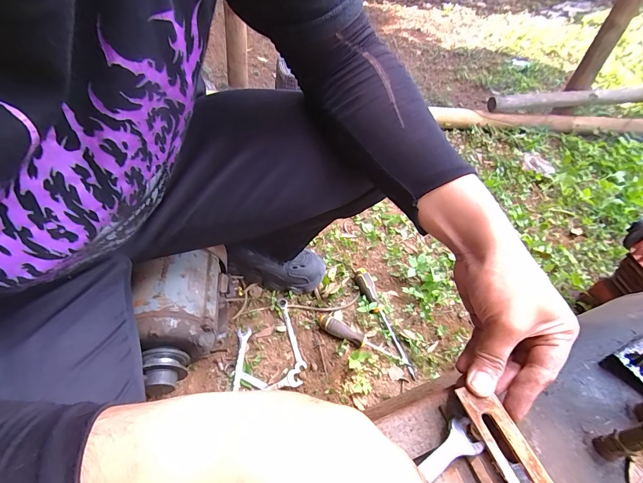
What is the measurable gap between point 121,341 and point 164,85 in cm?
26.6

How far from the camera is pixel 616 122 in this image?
121.3 cm

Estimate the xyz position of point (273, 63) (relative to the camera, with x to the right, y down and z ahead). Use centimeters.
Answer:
(-23.3, -87.0, 157.3)

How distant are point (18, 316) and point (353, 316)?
0.527 meters

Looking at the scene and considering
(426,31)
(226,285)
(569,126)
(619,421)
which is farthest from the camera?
(426,31)

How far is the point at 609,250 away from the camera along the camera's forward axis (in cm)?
80.0

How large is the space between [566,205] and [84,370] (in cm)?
115.2

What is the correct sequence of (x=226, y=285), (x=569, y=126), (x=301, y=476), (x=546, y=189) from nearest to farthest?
(x=301, y=476) < (x=226, y=285) < (x=546, y=189) < (x=569, y=126)

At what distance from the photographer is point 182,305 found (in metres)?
0.488

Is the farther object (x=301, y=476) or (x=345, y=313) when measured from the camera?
(x=345, y=313)

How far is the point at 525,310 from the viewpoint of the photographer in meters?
0.241

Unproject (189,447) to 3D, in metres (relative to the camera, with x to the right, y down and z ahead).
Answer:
(-0.060, 0.093, 0.146)

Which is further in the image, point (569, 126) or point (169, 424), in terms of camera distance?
point (569, 126)

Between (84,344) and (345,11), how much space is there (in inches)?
15.44

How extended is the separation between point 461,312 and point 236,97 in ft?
1.961

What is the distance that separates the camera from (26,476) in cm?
12.9

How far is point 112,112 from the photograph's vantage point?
0.703 feet

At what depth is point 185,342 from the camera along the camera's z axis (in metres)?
0.485

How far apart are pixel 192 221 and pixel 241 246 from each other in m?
0.241

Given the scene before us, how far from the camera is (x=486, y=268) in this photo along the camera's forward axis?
0.845ft

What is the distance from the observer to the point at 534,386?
23.8cm

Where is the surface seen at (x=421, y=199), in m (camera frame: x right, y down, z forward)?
(0.093, -0.039, 0.300)

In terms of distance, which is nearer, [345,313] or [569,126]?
[345,313]
